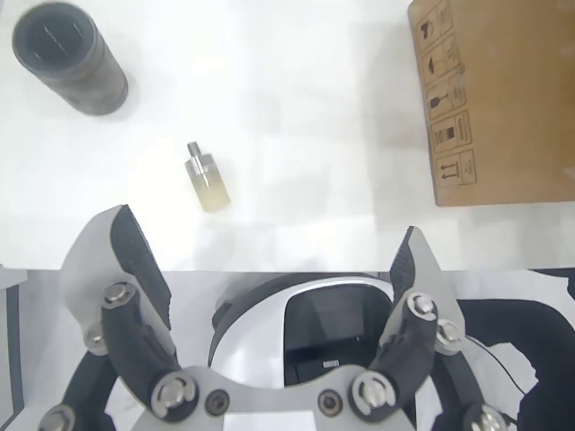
**In the real world, how wide is the small metal fitting (metres)?**
Approx. 0.024 m

**Figure out the length of the small metal fitting. (Unit: metres)**
Approx. 0.062 m

**Work out how far the small metal fitting is from the camera's viewpoint. (Unit: metres)**
Approx. 0.229 m

**Can you tell me which is farther away, the dark cylinder or the desk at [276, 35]?**
The desk

**I need the actual distance from the small metal fitting at [209, 181] to the dark cylinder at [70, 66], not the on-screen one. (Unit: metres)**
Approx. 0.117 m

